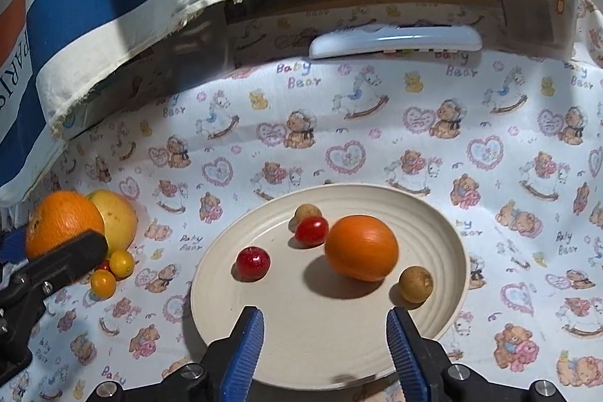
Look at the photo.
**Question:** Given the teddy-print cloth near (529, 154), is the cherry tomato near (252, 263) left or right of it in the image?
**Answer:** left

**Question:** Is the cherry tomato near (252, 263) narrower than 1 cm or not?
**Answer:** No.

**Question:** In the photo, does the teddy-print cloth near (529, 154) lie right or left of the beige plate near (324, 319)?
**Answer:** right

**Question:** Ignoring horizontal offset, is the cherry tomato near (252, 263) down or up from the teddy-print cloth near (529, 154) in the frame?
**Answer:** down

